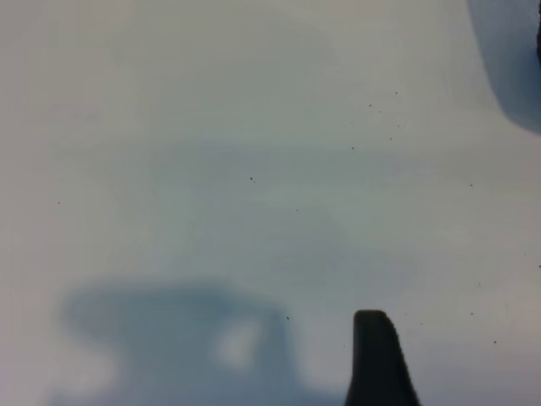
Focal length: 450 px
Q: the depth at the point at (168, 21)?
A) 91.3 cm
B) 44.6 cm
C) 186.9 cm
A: B
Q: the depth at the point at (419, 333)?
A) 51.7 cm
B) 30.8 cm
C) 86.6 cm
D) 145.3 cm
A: B
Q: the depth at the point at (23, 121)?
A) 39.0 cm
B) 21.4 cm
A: A
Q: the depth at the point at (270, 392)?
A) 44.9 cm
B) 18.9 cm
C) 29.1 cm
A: C
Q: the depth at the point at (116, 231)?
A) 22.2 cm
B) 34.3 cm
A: B
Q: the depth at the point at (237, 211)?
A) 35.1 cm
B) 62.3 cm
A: A
